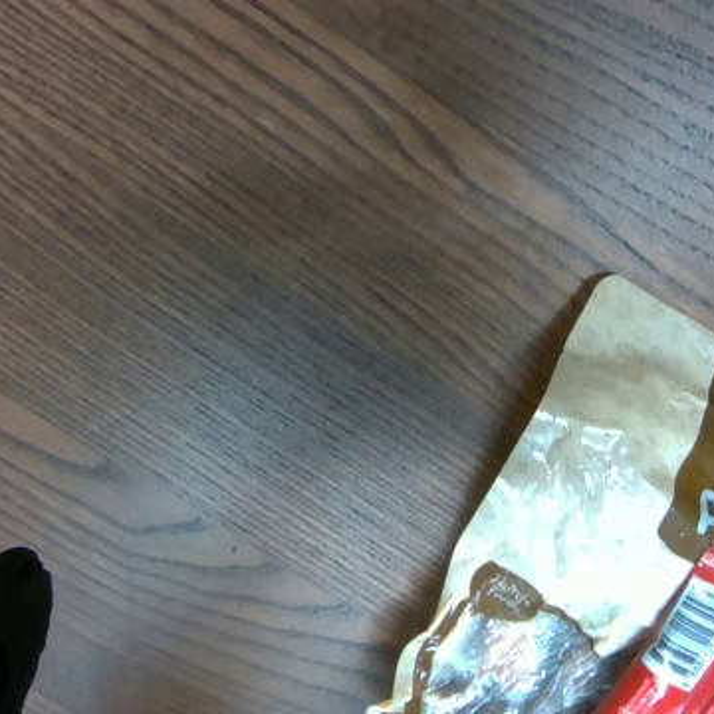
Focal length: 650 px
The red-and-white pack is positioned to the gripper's right.
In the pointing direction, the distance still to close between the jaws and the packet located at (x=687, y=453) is 90 mm.
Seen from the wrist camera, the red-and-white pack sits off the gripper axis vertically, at 95 mm down.
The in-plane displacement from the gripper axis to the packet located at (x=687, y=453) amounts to 93 mm to the right and 38 mm down.
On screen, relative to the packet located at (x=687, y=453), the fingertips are lower.
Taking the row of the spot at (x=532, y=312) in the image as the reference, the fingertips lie below it.
